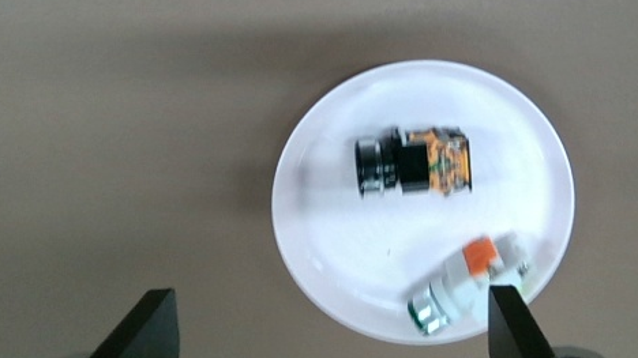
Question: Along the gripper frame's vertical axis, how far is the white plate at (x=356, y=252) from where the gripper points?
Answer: Down 59 millimeters.

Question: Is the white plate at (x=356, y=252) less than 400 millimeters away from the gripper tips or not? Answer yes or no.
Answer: Yes.

